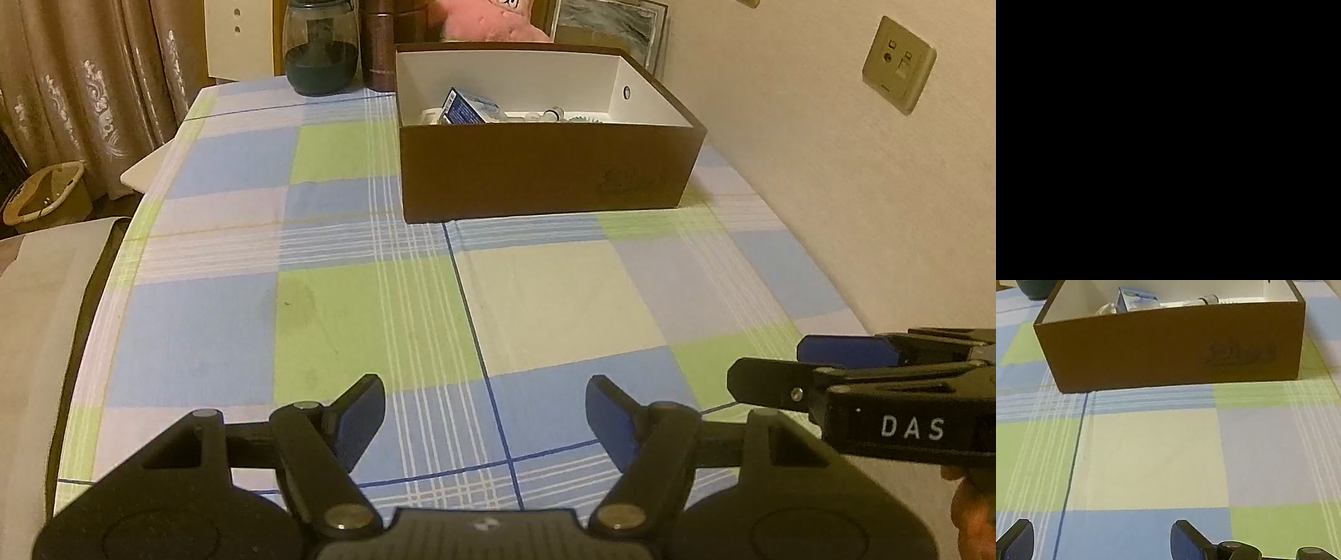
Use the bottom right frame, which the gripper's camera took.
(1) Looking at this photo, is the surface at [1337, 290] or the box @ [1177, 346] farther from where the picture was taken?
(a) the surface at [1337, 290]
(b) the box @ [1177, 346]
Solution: a
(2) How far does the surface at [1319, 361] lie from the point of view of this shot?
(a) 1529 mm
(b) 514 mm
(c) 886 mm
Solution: b
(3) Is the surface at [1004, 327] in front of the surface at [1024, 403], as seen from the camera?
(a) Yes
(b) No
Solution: b
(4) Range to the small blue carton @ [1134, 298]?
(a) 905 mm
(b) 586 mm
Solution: b
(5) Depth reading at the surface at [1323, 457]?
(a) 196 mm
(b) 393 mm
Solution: b
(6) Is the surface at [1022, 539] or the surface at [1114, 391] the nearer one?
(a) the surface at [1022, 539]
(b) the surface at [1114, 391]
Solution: a
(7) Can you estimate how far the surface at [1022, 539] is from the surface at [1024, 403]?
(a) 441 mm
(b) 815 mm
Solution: a
